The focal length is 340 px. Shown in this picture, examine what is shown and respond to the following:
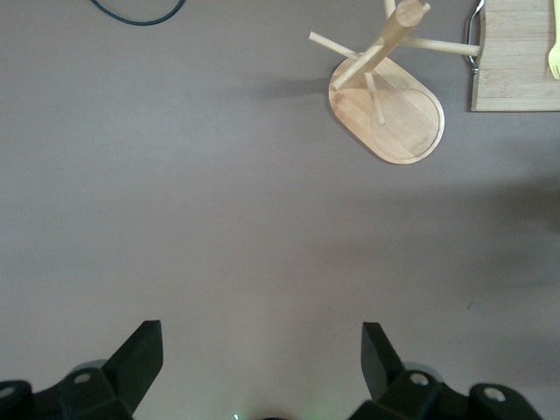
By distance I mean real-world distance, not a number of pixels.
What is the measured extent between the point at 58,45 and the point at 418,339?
33.49 inches

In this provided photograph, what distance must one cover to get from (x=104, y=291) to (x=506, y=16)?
86.0cm

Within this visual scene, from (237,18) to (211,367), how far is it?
2.142ft

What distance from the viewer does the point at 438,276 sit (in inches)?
25.05

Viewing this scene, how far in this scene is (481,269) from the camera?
2.073ft

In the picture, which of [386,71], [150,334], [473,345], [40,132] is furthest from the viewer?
[473,345]

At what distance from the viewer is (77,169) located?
24.40 inches

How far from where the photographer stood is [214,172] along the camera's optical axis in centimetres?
61.5

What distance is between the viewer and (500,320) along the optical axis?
0.65m

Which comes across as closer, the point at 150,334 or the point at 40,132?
the point at 150,334

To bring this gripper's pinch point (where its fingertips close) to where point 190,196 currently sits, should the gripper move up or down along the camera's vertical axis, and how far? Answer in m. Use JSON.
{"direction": "up", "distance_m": 0.094}

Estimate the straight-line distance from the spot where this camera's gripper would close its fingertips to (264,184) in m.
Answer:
0.47

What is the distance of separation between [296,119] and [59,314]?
0.60m

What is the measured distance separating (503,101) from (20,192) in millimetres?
879

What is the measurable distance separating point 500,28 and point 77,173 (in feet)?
2.54

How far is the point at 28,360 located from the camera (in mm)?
685

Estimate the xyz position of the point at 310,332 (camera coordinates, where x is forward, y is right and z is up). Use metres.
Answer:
(0.661, 0.053, -0.232)

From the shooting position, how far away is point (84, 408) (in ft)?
0.29

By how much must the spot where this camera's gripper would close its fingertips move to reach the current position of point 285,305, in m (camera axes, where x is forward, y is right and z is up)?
(0.489, 0.016, -0.115)

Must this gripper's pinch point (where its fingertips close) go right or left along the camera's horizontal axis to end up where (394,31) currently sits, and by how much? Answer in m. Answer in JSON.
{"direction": "right", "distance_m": 0.117}

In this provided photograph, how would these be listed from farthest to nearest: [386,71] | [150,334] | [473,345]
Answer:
[473,345], [386,71], [150,334]

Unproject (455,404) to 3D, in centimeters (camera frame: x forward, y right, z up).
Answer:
(10.1, 5.2, -5.7)

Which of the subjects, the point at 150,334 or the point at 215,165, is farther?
the point at 215,165

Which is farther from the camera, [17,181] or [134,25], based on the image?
[17,181]

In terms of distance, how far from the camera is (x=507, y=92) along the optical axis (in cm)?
56.5

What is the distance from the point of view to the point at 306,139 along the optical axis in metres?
0.60

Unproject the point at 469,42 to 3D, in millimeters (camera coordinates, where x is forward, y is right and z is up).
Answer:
(566, 314, 289)
